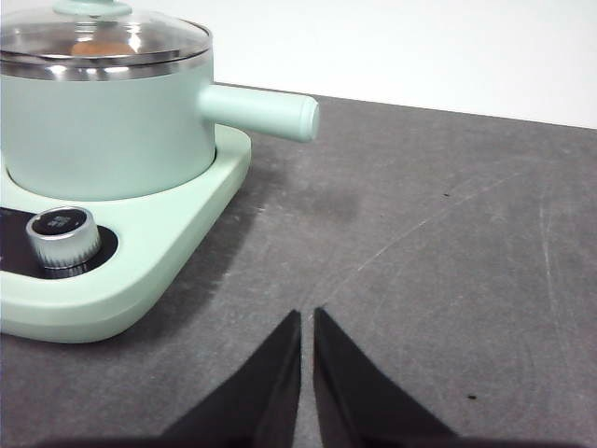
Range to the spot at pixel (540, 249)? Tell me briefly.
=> The depth at the spot at pixel (540, 249) is 37.5cm.
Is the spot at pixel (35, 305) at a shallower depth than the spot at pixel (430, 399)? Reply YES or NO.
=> YES
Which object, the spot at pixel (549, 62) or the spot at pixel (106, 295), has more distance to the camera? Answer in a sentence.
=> Depth comparison of the spot at pixel (549, 62) and the spot at pixel (106, 295): the farther is the spot at pixel (549, 62).
